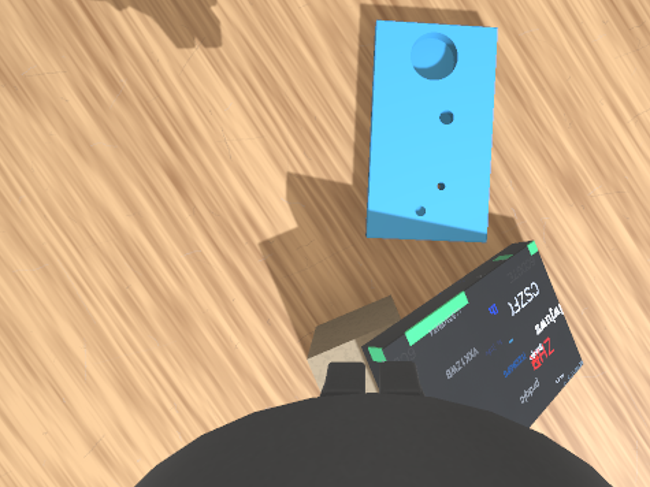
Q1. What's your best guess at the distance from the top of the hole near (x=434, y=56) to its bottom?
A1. 1 centimeter

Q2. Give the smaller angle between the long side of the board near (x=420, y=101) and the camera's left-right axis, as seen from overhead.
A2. 88°

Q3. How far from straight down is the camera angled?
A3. 7°

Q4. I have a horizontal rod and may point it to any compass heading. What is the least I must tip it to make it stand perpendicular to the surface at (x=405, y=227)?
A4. 90°

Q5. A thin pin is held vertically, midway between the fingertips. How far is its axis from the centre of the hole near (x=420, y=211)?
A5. 6 centimeters

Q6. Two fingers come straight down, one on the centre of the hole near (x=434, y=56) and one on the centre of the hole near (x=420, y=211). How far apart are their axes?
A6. 9 centimeters

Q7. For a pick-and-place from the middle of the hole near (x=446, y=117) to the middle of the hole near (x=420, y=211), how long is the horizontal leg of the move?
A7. 6 centimeters

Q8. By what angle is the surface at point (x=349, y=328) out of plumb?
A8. 0°

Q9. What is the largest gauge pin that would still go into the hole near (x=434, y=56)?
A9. 3 centimeters

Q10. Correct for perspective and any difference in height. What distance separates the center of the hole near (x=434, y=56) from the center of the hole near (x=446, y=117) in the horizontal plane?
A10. 4 centimeters

